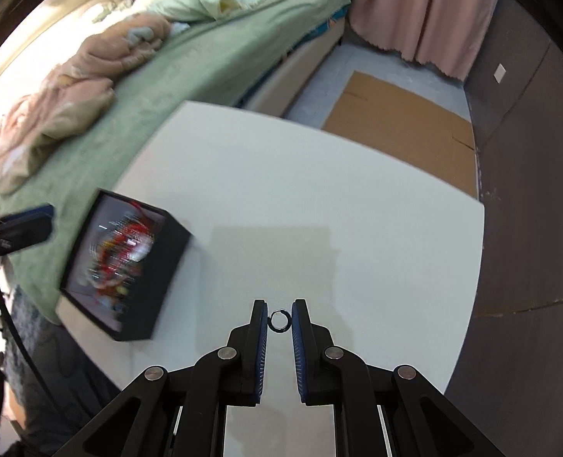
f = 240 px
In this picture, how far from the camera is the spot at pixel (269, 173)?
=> Close to 22.4 cm.
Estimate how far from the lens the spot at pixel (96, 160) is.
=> I'd say 26.9 cm.
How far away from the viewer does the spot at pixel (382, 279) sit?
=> 17.5 cm.
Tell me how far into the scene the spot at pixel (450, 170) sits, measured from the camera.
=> 72.8 cm from the camera.
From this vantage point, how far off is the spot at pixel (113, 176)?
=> It's 24.8 cm away.
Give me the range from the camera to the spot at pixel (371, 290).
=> Around 17.3 cm.
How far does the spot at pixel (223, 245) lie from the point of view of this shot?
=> Close to 19.8 cm.
